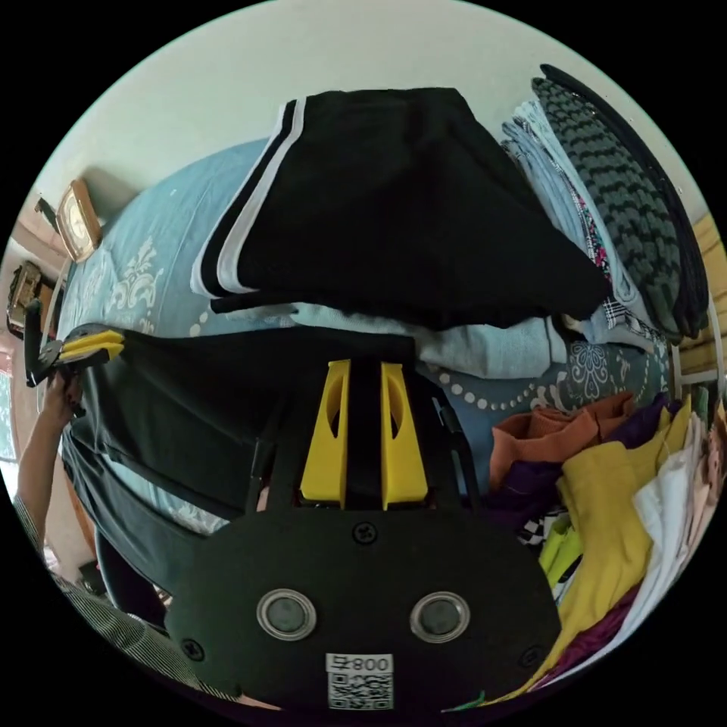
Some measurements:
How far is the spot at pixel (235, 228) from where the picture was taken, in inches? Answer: It's about 4.2 in away.
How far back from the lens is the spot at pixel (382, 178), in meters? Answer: Depth: 0.112 m.
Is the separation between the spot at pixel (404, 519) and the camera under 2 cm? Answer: No
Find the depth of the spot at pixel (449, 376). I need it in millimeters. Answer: Estimated at 183 mm.
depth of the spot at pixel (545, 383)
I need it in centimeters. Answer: It's roughly 17.9 cm from the lens.
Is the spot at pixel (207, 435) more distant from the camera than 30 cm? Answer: No
